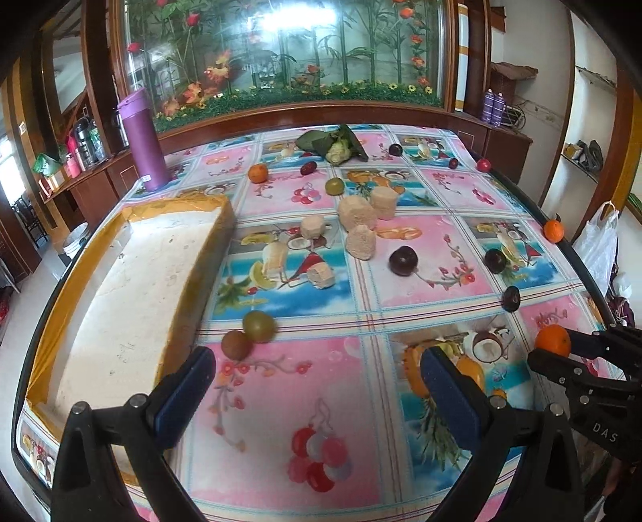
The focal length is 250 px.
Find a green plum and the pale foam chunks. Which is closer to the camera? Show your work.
Green plum: at (260, 325), depth ≈ 17.1 cm
Pale foam chunks: at (357, 213), depth ≈ 24.2 cm
Depths: 17.1 < 24.2
Answer: green plum
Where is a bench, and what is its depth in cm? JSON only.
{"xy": [281, 402], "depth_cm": 14.9}
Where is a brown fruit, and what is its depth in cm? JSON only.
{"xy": [237, 344], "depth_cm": 16.3}
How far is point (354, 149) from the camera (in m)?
0.384
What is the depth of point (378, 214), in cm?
27.0
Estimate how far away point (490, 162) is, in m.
1.049
